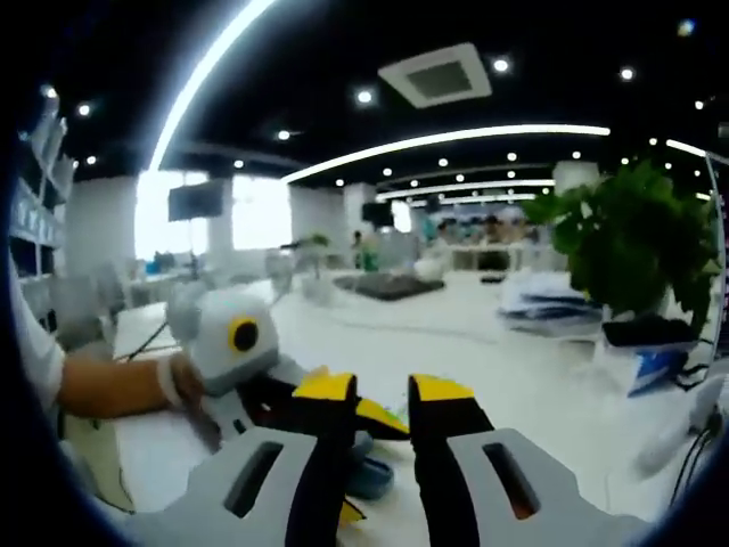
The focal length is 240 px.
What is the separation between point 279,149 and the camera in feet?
13.27

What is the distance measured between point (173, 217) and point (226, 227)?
2485 millimetres

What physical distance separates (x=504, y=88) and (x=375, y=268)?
9.644ft

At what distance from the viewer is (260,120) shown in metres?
2.88

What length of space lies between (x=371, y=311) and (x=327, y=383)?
18.77 inches

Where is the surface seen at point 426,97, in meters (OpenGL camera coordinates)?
(0.585, 2.004, -2.340)

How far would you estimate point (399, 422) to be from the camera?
0.15 metres

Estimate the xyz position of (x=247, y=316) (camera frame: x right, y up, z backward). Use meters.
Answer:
(-0.090, -0.035, -0.148)

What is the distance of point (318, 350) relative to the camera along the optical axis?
37.0cm

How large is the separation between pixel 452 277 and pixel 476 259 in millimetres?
2370

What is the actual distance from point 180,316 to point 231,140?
450.8 cm

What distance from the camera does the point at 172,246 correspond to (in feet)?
9.40

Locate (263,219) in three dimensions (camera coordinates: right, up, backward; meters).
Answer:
(-2.344, 0.952, -4.543)

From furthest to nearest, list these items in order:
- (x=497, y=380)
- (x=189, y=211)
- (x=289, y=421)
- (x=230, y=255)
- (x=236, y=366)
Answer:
(x=230, y=255), (x=189, y=211), (x=497, y=380), (x=236, y=366), (x=289, y=421)

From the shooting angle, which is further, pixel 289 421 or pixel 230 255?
pixel 230 255

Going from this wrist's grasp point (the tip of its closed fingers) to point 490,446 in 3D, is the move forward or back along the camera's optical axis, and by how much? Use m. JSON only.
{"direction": "back", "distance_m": 0.079}

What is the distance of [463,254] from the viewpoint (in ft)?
10.31

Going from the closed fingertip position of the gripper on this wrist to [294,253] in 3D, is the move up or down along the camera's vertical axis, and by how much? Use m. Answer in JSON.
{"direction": "up", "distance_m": 0.098}

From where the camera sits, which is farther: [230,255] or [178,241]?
[230,255]

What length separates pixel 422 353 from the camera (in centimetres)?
34.0

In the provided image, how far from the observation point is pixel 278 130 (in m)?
3.33

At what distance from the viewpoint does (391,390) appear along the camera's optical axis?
9.97 inches

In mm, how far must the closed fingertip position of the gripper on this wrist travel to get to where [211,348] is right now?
119

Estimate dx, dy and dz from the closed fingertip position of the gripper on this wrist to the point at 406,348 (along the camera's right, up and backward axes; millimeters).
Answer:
(34, -75, -236)

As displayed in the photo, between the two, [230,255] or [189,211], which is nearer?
[189,211]

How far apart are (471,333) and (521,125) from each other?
3.92 meters

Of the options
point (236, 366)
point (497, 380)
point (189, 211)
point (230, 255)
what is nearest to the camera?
point (236, 366)
